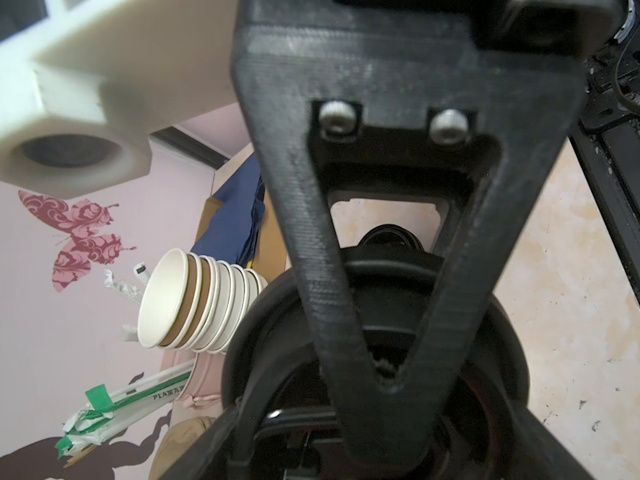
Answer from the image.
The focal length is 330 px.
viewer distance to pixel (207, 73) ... 0.10 meters.
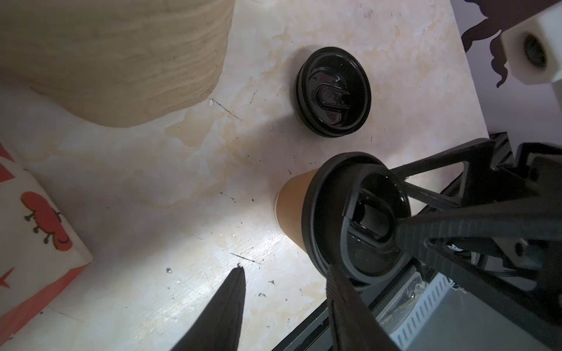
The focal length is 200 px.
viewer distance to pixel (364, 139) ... 0.27 meters.
